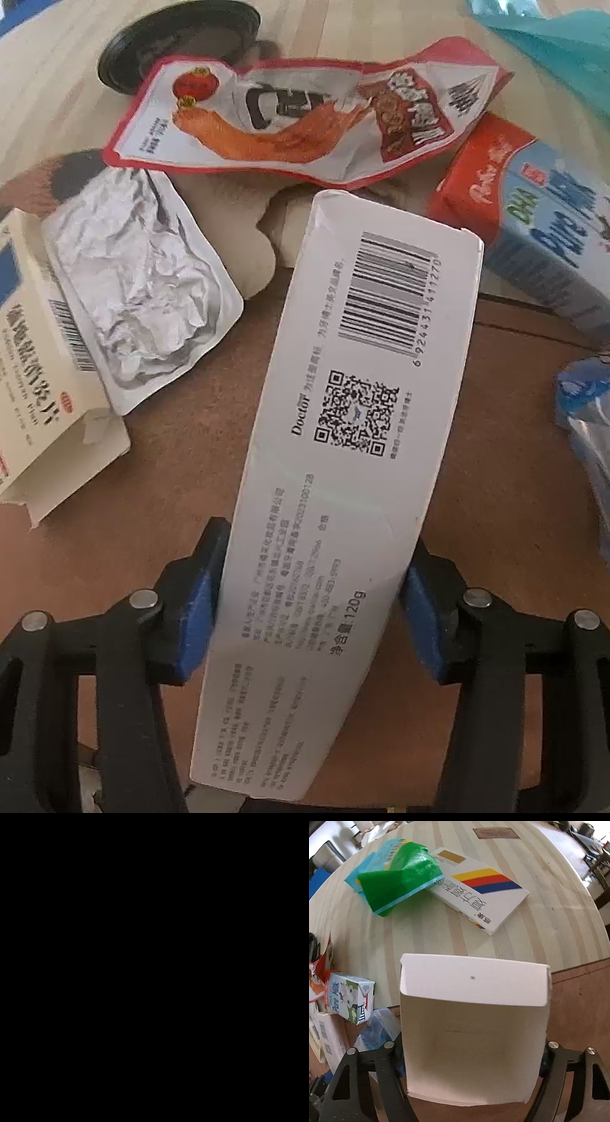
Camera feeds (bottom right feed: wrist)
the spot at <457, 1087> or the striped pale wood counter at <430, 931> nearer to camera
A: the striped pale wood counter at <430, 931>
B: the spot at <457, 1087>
B
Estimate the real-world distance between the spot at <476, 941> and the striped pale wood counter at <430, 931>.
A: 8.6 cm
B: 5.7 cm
B
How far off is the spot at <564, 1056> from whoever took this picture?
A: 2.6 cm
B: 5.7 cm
B
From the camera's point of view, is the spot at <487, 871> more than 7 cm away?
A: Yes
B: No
A
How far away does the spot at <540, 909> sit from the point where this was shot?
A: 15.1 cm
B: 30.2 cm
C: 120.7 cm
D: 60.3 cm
A
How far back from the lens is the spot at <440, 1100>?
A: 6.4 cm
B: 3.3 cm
A
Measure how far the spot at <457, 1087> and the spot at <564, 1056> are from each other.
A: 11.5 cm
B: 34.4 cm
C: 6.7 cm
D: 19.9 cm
C
